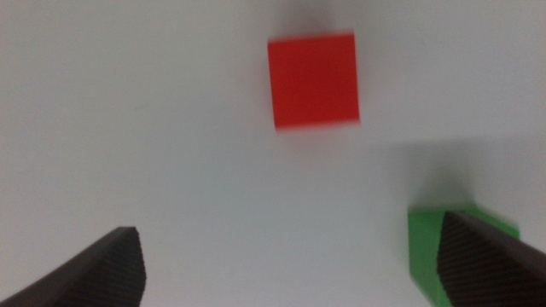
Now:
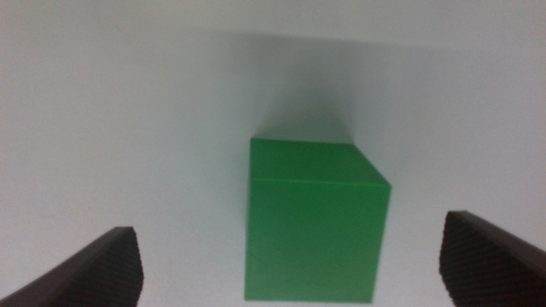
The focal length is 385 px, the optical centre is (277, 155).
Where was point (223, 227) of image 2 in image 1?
[395, 278]
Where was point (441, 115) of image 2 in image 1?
[528, 186]
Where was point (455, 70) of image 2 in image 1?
[531, 157]
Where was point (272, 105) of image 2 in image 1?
[419, 194]
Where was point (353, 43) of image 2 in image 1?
[465, 151]
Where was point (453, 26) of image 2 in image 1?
[524, 133]
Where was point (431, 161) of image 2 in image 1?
[527, 216]
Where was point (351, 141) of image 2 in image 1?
[473, 210]
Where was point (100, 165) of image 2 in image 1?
[316, 245]
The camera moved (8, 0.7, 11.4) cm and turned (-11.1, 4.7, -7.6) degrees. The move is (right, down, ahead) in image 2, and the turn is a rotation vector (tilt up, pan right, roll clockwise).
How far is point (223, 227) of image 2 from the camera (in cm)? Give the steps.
In image 1: (395, 278)
Lens distortion: small
Without the rotation = (395, 278) rotated by (11.1, -4.7, 7.6) degrees = (346, 210)
Disparity in x = 346 − 223 = 123 px
Pixels from centre = 346 − 277 = 69 px
Depth = (focal length × move right − pixels from centre × move ahead) / disparity = (385 × 8 − 69 × 11.4) / 123 = (3080 − 786.6) / 123 = 2293.4 / 123 = 18.6 cm
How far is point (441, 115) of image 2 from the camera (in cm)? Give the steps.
In image 1: (528, 186)
Lens distortion: small
Without the rotation = (528, 186) rotated by (11.1, -4.7, 7.6) degrees = (483, 141)
Disparity in x = 483 − 441 = 42 px
Pixels from centre = 483 − 277 = 206 px
Depth = (focal length × move right − pixels from centre × move ahead) / disparity = (385 × 8 − 206 × 11.4) / 42 = (3080 − 2348.4) / 42 = 731.6 / 42 = 17.4 cm
